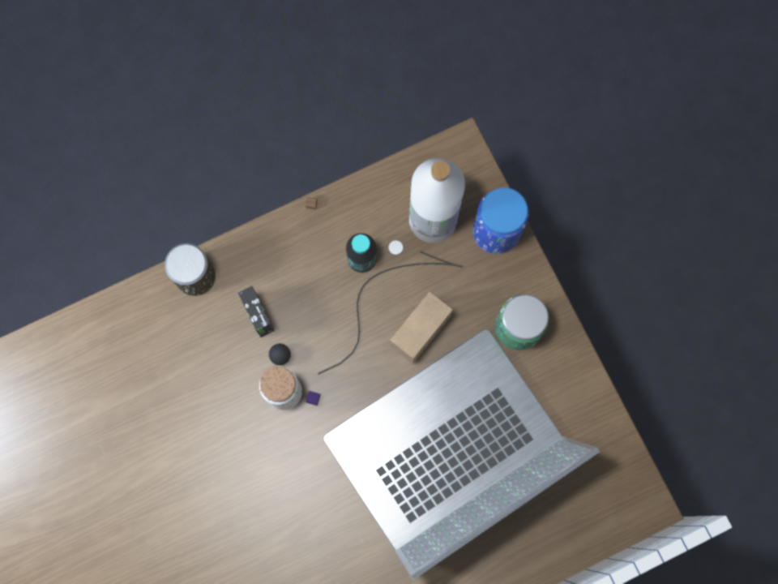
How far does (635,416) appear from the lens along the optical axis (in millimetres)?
2838

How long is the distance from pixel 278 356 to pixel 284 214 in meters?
0.272

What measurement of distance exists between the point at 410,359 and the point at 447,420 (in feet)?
0.415

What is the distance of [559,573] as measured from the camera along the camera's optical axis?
204.4 centimetres

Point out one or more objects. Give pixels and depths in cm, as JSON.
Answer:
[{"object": "bottle", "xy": [361, 252], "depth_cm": 204.3}]

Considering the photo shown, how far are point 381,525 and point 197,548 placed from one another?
32.4 centimetres

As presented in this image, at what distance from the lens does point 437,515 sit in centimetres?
205.1

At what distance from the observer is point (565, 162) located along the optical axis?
9.716 feet

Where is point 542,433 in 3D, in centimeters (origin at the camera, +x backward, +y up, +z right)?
(-207.9, -25.0, 27.2)

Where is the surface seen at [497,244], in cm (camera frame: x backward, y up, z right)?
(-207.8, 8.4, 19.1)

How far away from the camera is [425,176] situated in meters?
1.898

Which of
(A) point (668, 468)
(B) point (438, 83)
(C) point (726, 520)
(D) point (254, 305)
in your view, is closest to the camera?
(C) point (726, 520)

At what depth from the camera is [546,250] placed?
9.571 feet

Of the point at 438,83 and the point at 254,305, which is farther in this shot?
the point at 438,83

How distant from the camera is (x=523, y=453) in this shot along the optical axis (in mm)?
2072

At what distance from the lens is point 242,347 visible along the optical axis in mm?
2120

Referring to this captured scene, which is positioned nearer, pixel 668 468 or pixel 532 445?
pixel 532 445

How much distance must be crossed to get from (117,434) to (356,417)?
425mm
